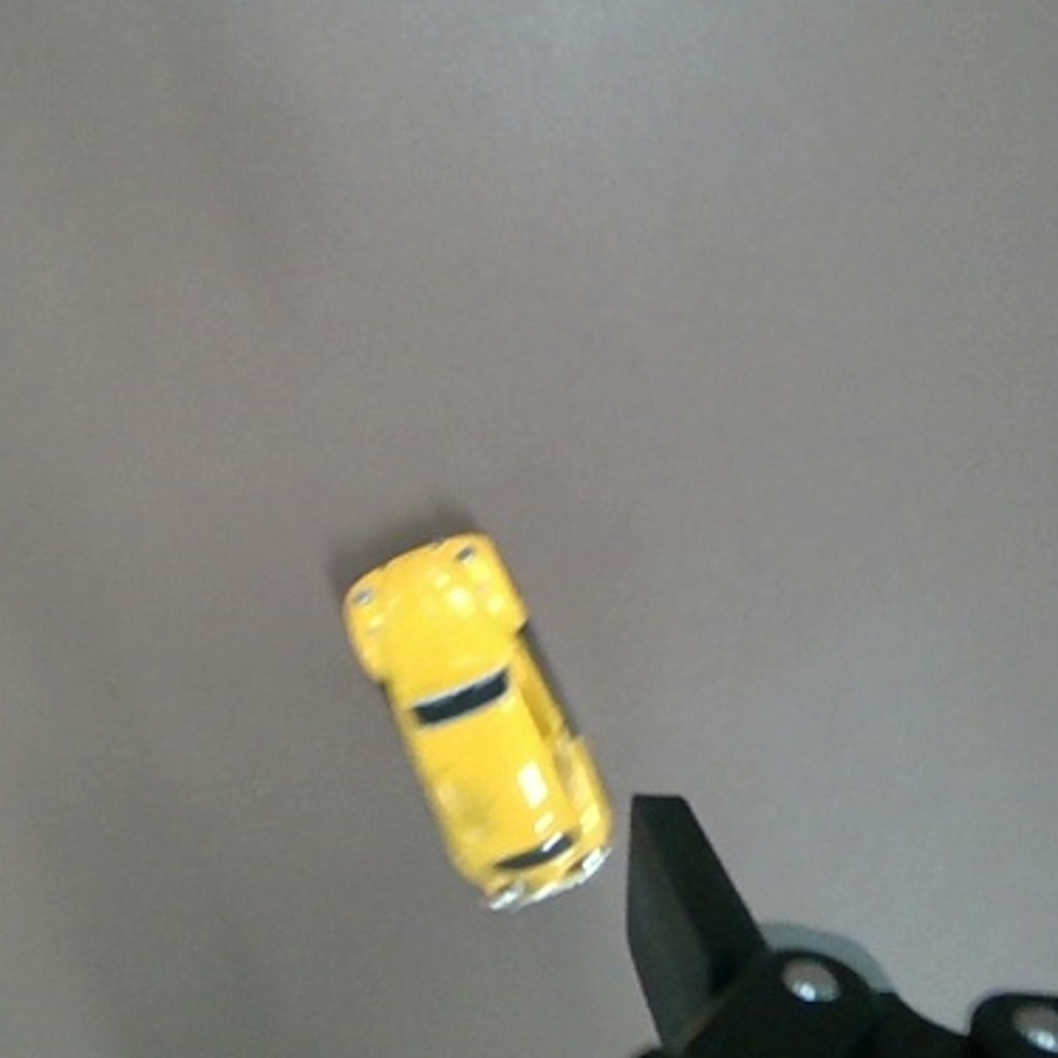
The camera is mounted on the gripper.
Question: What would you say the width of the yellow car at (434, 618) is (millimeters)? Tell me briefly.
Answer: Roughly 44 mm.

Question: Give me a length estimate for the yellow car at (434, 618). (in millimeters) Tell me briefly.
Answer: Around 104 mm long.

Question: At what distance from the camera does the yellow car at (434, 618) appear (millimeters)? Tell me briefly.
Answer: 293 mm from the camera.

